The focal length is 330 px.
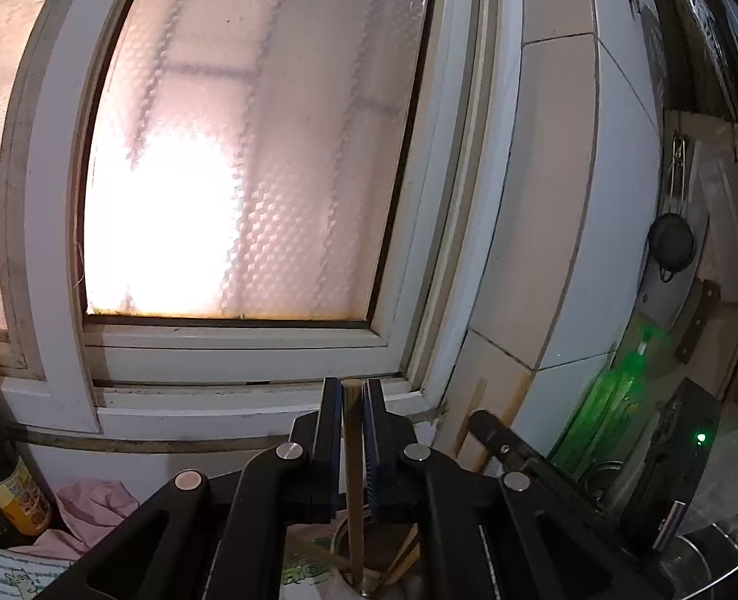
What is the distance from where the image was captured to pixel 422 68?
0.304 metres

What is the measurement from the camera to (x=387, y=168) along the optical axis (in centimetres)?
33.3

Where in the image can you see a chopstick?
[355,491]

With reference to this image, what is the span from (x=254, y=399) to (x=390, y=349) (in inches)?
6.78

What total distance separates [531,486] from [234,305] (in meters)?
0.309

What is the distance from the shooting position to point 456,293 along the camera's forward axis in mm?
328

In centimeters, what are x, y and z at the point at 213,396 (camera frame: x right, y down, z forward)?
(-14.4, 9.1, 27.2)

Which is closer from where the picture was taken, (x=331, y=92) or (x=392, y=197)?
(x=331, y=92)

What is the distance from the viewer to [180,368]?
27.6 centimetres

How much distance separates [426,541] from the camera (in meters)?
0.055

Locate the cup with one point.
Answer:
(349, 595)

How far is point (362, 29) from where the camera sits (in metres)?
0.259

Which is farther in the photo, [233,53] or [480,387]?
[480,387]

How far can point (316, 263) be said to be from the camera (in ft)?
1.111

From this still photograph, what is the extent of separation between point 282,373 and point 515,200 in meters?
0.299

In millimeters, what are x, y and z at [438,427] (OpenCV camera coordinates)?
(86, 154, 370)

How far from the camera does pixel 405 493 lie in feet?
0.223

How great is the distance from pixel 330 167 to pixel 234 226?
0.111m

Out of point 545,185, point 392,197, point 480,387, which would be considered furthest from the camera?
point 392,197
